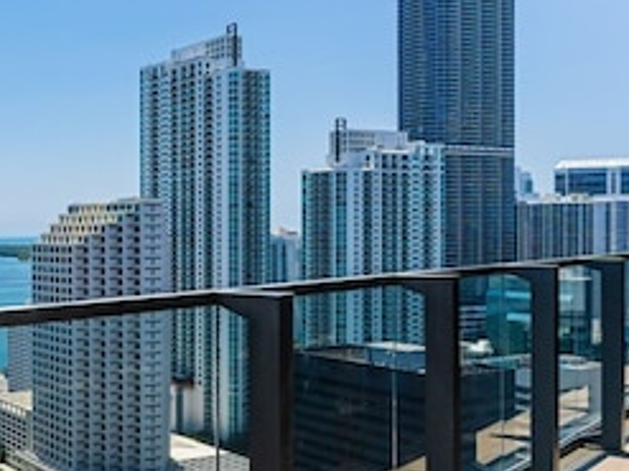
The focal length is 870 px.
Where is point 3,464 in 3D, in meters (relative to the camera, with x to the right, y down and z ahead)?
(-0.61, 0.45, 1.63)

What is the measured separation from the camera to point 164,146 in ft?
81.3

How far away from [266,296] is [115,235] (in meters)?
7.47

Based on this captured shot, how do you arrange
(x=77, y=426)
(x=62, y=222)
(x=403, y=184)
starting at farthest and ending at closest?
(x=403, y=184)
(x=62, y=222)
(x=77, y=426)

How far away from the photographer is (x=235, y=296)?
2182 mm

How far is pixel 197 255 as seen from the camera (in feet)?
66.8

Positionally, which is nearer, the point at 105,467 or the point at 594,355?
the point at 105,467

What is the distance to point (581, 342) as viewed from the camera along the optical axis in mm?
4222

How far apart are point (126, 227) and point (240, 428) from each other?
8012 millimetres

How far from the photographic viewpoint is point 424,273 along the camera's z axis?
2.98 meters

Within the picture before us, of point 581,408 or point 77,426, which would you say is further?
point 581,408

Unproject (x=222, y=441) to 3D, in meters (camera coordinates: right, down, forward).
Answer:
(-0.24, 0.52, 2.18)

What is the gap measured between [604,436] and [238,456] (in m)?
2.77

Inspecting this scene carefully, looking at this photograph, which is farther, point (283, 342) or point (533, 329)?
point (533, 329)

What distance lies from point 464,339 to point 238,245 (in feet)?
59.9

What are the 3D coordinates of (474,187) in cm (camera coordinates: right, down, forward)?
(318, -97, 1827)

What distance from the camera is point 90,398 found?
1.87m

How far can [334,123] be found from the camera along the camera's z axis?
26.6m

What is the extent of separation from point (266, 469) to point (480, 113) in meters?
23.3

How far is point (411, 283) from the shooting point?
295 centimetres

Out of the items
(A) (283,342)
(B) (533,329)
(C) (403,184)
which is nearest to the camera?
(A) (283,342)

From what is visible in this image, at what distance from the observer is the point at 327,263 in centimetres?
1714

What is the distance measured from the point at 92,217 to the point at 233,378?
9.01 m
